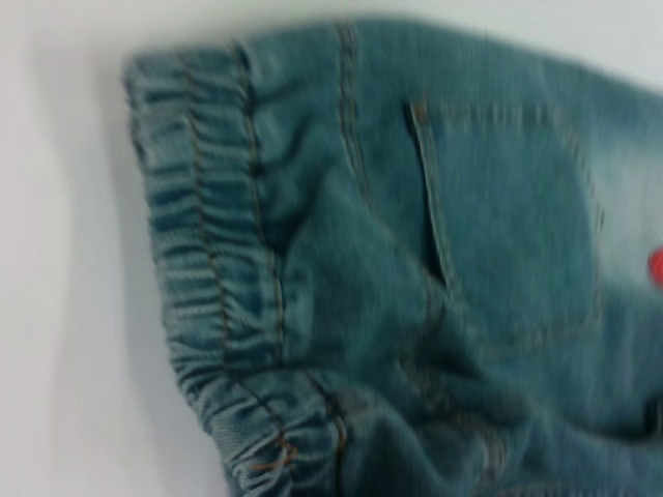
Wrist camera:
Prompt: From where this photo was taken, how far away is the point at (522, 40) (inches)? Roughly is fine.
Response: In camera coordinates, the point at (522, 40) has a depth of 14 inches.

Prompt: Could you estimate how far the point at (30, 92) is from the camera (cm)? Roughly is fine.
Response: The estimated depth of the point at (30, 92) from the camera is 20 centimeters.

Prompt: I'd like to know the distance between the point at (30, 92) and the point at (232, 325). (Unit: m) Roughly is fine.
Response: Measured in 3D, the distance from the point at (30, 92) to the point at (232, 325) is 0.10 meters.

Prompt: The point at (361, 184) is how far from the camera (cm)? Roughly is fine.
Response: From where the picture was taken, the point at (361, 184) is about 25 centimeters away.

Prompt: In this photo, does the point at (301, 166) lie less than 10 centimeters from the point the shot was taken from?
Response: no

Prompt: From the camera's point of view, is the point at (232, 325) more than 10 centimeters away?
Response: yes

